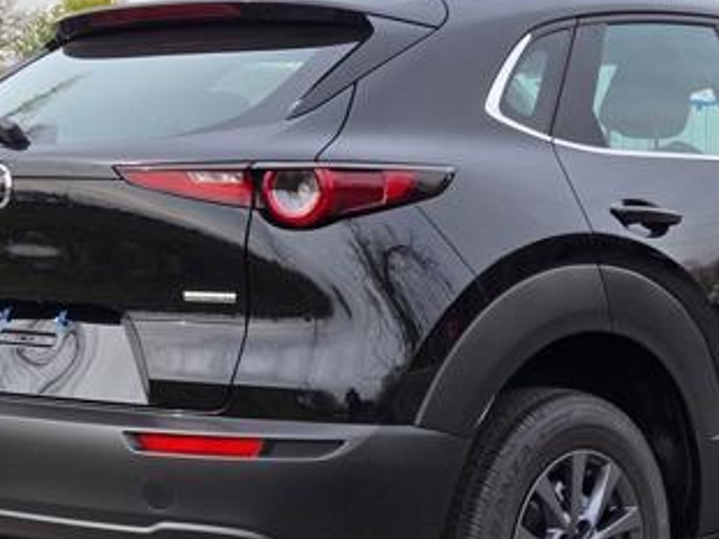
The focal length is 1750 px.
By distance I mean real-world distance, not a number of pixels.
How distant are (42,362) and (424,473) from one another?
0.88 metres

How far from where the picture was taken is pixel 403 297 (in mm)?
3536

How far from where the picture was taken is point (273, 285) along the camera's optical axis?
3.53 metres

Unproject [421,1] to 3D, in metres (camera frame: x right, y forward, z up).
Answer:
(0.15, 4.08, 0.62)

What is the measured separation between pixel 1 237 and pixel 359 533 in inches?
41.9

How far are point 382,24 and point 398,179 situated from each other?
484mm

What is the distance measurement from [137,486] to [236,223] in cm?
57

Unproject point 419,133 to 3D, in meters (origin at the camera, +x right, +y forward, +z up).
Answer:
(0.13, 3.73, 0.29)

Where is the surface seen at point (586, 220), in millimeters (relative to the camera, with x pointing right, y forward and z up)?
(505, 3891, 109)

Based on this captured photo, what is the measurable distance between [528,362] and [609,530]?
441 millimetres

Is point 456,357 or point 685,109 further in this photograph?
point 685,109

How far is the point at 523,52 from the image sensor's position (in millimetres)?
4072

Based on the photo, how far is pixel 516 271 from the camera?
3.71 meters

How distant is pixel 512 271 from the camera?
146 inches

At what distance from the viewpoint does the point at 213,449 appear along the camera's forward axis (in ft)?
11.5

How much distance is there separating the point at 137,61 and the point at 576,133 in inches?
40.7

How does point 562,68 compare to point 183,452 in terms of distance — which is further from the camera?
point 562,68

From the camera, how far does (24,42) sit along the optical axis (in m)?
58.4

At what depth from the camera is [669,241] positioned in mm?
4086

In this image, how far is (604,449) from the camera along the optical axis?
3.91m
